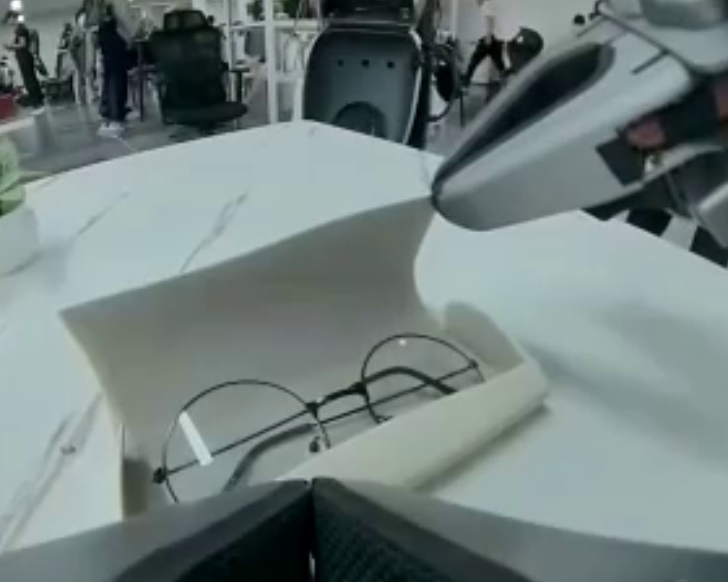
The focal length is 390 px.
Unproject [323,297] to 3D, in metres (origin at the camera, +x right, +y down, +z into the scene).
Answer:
(-0.017, 0.003, 0.167)

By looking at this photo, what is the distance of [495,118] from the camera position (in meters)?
0.16

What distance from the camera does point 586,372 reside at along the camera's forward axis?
179mm

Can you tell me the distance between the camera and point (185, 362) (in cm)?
14.3

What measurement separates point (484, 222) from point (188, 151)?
43.4cm

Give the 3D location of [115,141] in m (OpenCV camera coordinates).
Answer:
(-1.888, -1.183, 2.571)

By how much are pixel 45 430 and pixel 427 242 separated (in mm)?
249

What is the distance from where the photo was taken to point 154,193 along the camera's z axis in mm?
338

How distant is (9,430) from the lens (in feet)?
0.40

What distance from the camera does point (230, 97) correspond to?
2.67 m

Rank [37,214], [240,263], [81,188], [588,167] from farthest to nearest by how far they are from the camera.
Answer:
[81,188], [37,214], [240,263], [588,167]

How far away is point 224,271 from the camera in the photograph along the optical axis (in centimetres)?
14.3

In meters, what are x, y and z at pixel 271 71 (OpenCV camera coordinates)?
(-0.596, -1.507, 2.430)

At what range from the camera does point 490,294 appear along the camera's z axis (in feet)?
0.75

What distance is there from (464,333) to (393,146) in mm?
360

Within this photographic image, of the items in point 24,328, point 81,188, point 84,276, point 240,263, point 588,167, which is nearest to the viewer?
point 588,167

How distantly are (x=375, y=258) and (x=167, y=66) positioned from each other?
9.782 feet

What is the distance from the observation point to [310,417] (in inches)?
5.73

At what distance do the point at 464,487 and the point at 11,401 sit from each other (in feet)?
0.64

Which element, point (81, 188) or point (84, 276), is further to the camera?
point (81, 188)

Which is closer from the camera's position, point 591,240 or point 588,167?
point 588,167

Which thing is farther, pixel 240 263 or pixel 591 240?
pixel 591 240

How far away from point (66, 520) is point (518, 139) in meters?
0.21
